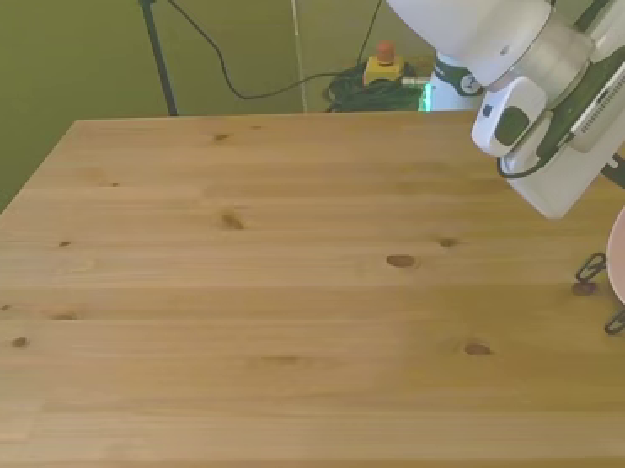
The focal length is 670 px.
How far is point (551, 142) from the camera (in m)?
0.57
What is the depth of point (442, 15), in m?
0.52
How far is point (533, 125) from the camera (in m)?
0.55
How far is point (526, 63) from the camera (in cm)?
52.8
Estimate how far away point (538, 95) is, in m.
0.54
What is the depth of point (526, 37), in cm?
52.5
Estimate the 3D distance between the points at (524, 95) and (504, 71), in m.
0.03
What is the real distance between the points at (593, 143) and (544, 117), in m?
0.05
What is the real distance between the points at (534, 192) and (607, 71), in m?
0.12
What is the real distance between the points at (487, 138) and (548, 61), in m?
0.08
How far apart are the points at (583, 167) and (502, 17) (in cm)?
14.9
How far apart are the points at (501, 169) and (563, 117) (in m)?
0.07
